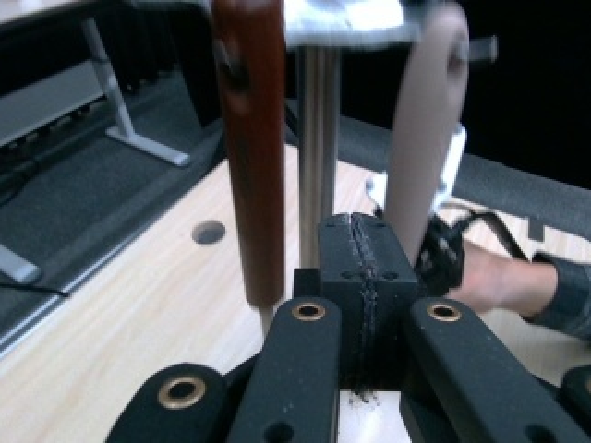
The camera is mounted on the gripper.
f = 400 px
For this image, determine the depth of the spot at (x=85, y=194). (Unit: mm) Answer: about 1704 millimeters
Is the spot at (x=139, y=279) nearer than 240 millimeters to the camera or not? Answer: no
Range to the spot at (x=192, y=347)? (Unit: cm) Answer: about 47.3 centimeters
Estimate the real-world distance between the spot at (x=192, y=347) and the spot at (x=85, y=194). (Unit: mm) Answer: about 1464 millimeters
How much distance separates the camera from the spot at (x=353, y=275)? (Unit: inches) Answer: about 3.2 inches
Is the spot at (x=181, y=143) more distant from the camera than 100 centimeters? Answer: yes
